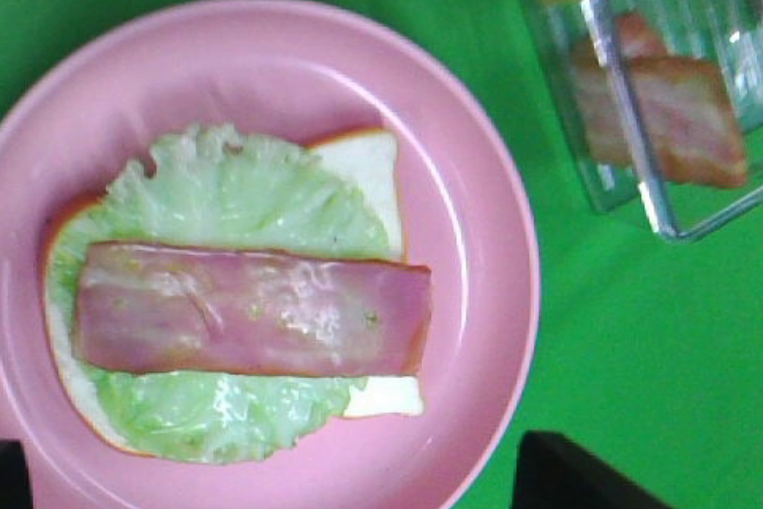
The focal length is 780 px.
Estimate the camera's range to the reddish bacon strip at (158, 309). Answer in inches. 10 inches
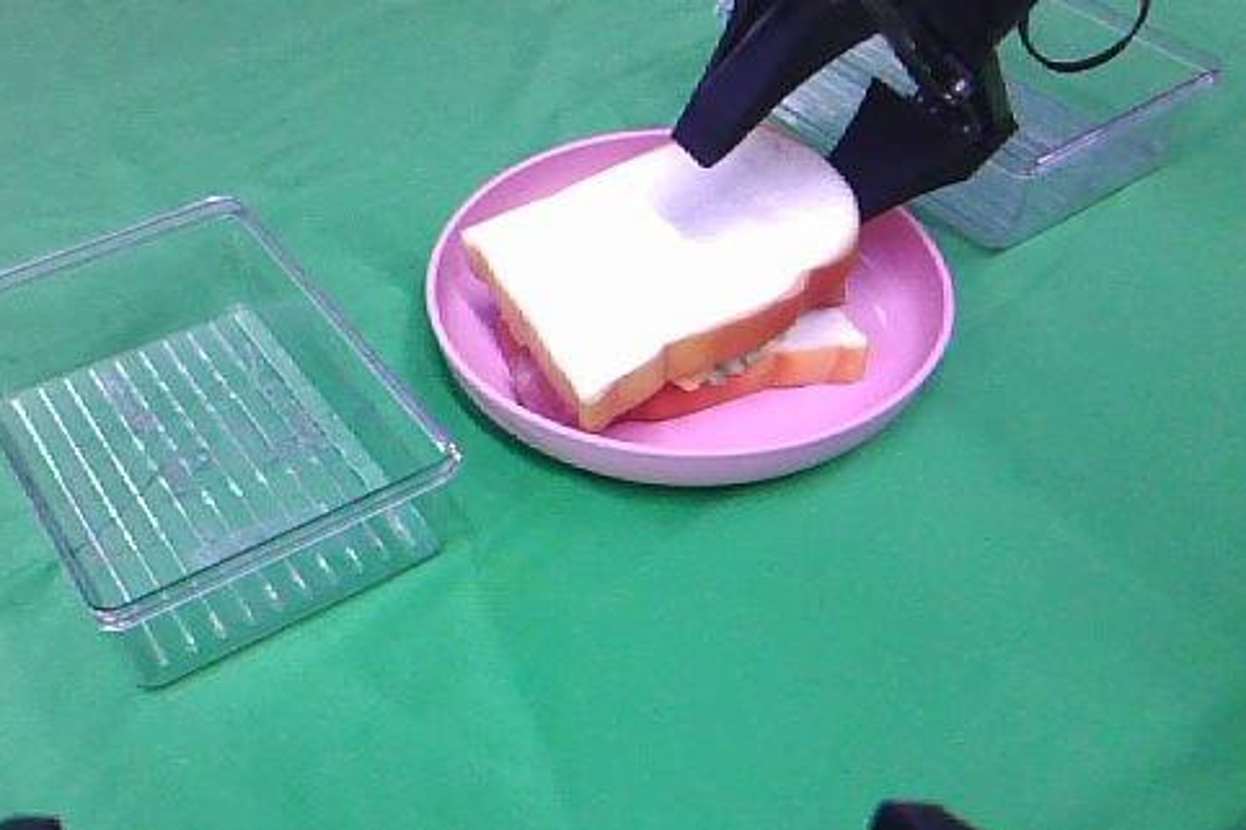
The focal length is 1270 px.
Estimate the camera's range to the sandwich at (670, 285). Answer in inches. 19 inches
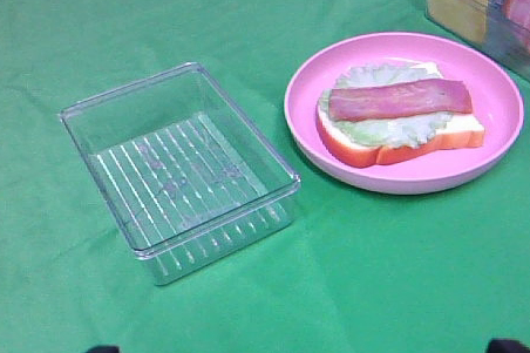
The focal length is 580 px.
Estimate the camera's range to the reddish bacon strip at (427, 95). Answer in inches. 20 inches
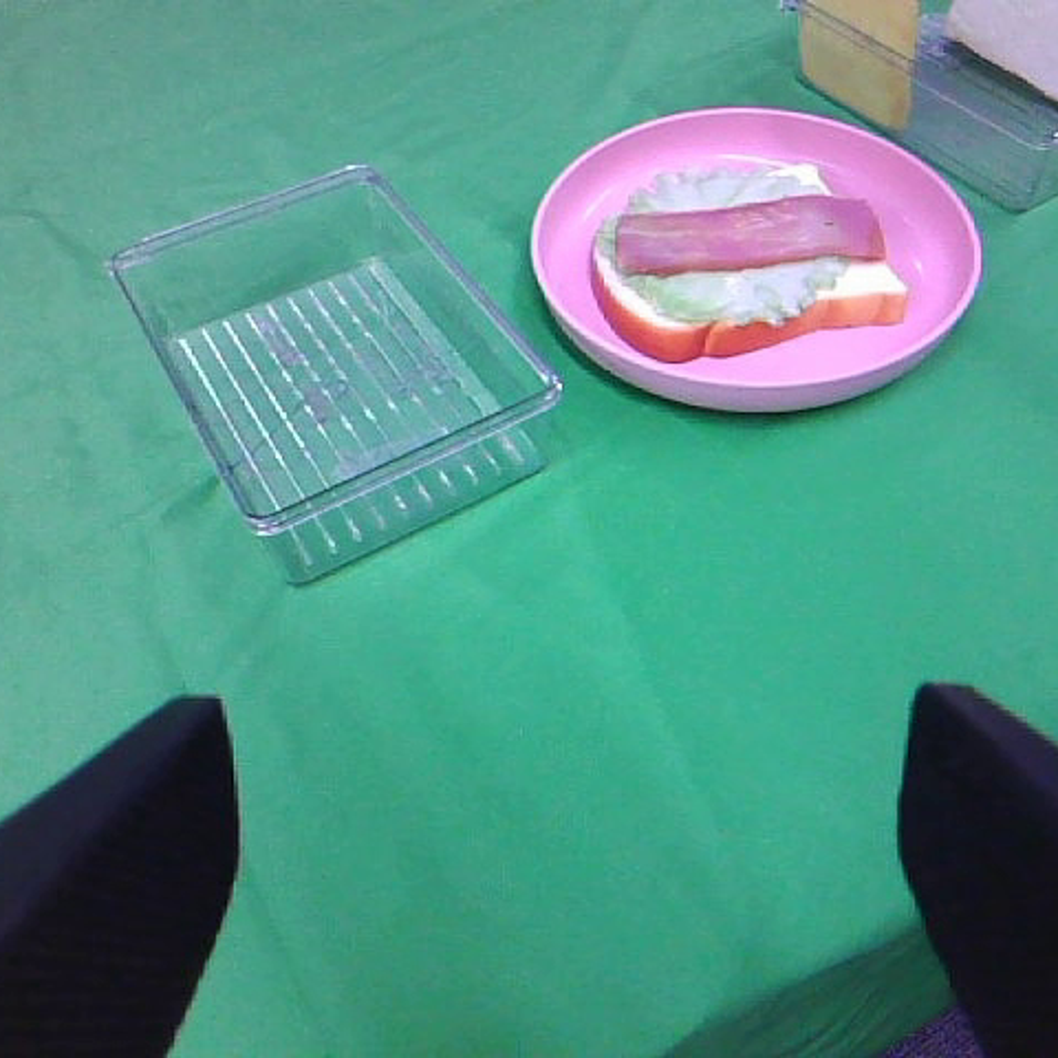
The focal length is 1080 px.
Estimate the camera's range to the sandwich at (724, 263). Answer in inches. 20 inches
